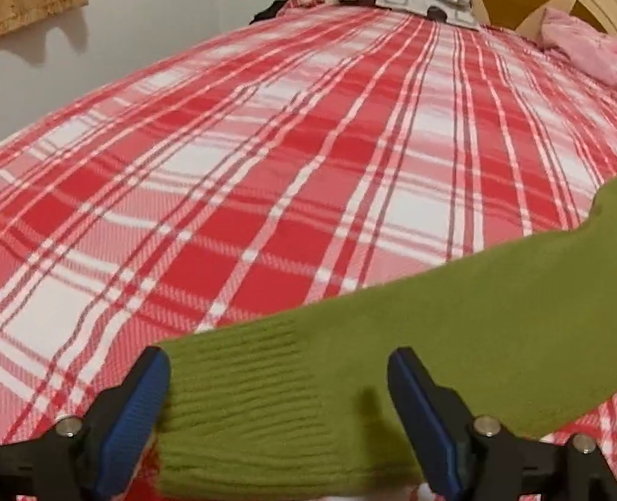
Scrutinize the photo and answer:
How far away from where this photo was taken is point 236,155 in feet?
0.86

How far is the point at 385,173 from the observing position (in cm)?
25.7

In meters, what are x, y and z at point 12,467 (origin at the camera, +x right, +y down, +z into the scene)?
(-0.066, 0.050, 0.051)

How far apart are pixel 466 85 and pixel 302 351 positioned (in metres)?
0.46

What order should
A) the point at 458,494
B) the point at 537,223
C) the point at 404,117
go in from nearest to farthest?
the point at 458,494, the point at 537,223, the point at 404,117

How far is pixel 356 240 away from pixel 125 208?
144mm

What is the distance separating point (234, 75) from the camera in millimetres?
409

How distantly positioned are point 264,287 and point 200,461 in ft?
0.29

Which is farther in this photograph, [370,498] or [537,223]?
[537,223]

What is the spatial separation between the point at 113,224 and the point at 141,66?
1498 mm

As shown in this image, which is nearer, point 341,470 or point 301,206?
point 341,470

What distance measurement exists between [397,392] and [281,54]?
0.51m

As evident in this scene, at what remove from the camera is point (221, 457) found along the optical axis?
108 millimetres

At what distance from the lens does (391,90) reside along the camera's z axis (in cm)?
39.3

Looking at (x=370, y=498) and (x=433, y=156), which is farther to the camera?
(x=433, y=156)

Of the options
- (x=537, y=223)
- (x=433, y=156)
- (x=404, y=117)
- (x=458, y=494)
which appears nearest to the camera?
(x=458, y=494)

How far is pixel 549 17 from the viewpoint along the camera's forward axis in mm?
1067

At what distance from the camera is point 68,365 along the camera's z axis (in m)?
0.13

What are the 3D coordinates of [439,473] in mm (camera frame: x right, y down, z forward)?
(31, 50, 68)

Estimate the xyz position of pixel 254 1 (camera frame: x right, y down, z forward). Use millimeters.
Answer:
(-252, -1296, 1576)

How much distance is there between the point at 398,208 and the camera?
0.746 ft

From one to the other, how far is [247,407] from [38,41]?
1.34 metres

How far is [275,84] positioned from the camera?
382 mm
